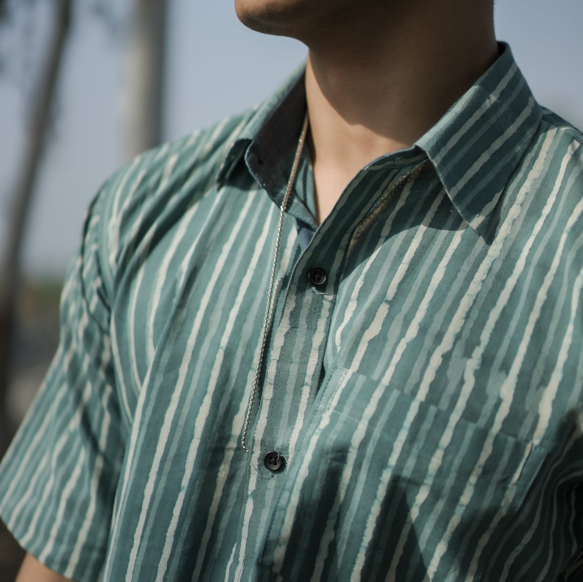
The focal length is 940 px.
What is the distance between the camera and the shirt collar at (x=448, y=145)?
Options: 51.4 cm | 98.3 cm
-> 51.4 cm
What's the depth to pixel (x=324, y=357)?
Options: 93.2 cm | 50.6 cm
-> 50.6 cm
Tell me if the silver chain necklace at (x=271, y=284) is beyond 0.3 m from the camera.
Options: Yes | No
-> Yes
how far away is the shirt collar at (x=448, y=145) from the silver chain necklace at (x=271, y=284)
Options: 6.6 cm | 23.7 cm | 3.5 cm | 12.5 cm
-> 12.5 cm
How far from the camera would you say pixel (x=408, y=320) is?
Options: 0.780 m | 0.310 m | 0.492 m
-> 0.492 m
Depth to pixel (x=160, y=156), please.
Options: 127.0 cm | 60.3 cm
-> 60.3 cm
